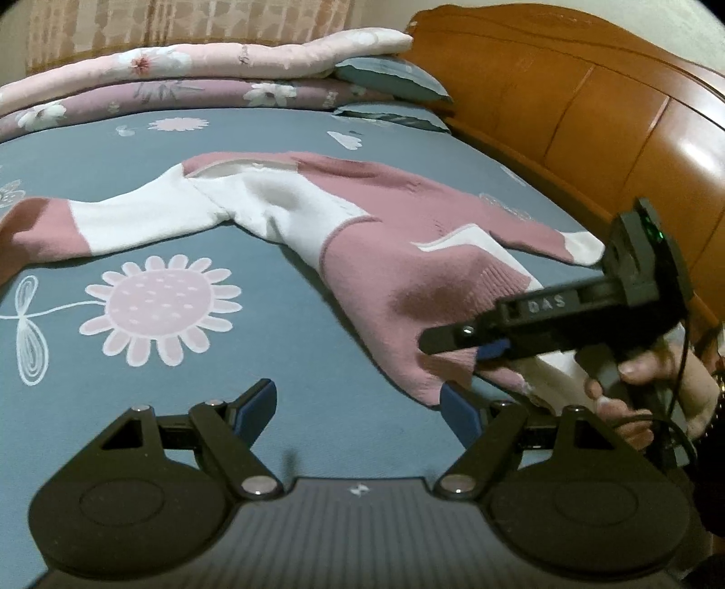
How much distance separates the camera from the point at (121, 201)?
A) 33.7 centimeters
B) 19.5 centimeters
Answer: A)
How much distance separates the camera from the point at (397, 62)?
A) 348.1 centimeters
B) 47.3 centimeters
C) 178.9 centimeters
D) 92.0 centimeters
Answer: D)
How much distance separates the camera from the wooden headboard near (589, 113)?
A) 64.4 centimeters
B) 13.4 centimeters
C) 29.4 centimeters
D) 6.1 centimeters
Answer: A)
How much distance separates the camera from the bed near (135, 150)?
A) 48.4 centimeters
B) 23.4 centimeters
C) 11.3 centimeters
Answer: A)
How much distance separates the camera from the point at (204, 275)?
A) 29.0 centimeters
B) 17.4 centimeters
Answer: A)
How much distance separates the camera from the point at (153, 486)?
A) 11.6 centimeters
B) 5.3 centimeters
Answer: B)
